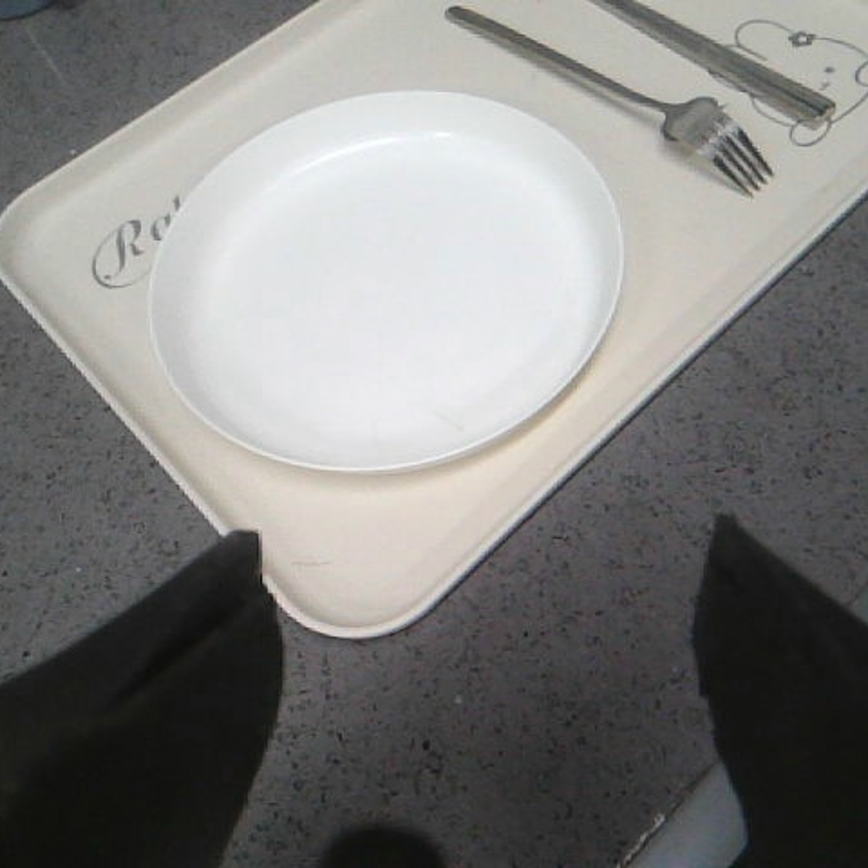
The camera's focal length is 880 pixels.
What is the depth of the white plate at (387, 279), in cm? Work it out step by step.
Actual span ≈ 18.6 cm
Opposite edges: (150, 282), (619, 282)
Span in pixels = 619 − 150 = 469 px
Depth = focal length × actual span / span in pixels = 880 × 18.6 / 469 = 34.9 cm
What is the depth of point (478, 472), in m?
0.32
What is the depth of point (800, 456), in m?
0.31
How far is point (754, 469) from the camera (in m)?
0.31
